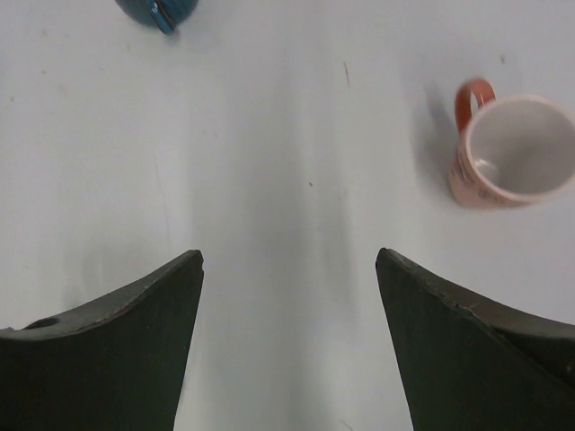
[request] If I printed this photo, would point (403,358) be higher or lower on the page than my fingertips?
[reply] lower
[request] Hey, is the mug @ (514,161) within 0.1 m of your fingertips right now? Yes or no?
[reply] no
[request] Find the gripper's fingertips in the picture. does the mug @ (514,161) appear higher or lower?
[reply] higher
